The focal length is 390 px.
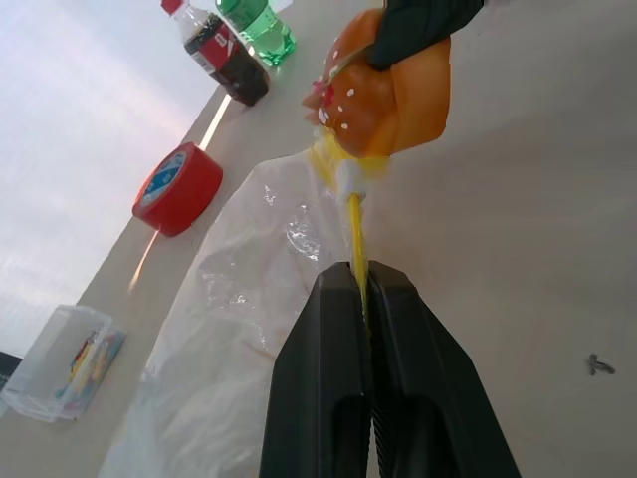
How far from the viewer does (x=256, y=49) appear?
1.782ft

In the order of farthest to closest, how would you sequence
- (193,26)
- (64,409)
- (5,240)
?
1. (5,240)
2. (193,26)
3. (64,409)

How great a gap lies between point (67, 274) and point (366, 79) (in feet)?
2.34

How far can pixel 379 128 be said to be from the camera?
0.14 meters

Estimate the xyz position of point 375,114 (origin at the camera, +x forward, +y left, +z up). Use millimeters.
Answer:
(139, -20, 46)

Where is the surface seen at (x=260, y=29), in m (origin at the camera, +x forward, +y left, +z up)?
(0.519, 0.078, 0.285)

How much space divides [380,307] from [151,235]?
1.609 ft

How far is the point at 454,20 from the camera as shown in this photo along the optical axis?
0.13 meters

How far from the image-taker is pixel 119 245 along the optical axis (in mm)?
563

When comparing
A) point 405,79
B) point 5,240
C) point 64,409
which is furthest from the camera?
point 5,240

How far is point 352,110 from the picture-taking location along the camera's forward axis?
0.457 ft

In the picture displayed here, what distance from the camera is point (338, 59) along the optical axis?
143 millimetres

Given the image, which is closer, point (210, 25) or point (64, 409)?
point (64, 409)

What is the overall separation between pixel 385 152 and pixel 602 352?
9.7 centimetres

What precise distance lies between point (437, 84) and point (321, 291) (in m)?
0.10

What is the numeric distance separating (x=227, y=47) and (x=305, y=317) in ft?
1.58

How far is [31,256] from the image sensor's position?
645 mm

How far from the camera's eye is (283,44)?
0.54 metres

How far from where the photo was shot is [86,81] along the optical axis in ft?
2.27

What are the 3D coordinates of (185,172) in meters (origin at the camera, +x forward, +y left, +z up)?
(0.428, 0.145, 0.077)

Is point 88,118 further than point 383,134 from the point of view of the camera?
Yes

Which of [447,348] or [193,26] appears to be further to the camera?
[193,26]
